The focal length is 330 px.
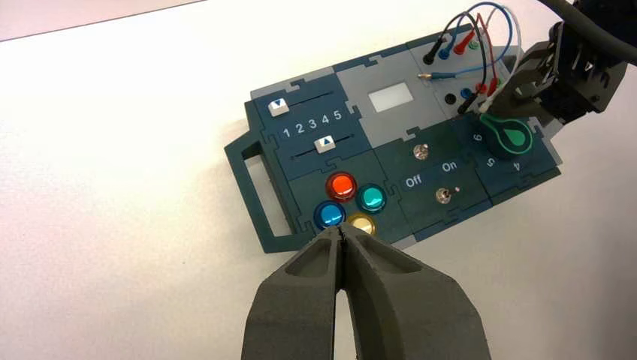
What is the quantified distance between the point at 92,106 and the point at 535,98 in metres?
0.47

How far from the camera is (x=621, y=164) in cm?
48.5

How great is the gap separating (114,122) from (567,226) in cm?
61.5

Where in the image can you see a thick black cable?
(593,31)

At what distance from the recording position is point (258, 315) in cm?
7.1

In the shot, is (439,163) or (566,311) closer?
(439,163)

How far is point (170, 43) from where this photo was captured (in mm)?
430

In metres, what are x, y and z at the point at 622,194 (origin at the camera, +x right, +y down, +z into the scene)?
(0.446, 0.017, 0.472)

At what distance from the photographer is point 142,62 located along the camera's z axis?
41.9 cm

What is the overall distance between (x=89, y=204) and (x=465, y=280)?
0.47 metres

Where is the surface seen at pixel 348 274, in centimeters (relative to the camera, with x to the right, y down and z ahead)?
(1.1, 3.4, 12.0)

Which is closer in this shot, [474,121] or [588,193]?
[474,121]

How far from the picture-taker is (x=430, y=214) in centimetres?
34.1

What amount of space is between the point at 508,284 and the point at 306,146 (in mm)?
320

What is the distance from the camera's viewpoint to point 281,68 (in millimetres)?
442

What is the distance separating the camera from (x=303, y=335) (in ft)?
0.23

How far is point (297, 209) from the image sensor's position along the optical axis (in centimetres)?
32.5

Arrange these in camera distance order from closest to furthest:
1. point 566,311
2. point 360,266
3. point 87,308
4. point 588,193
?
1. point 360,266
2. point 87,308
3. point 566,311
4. point 588,193
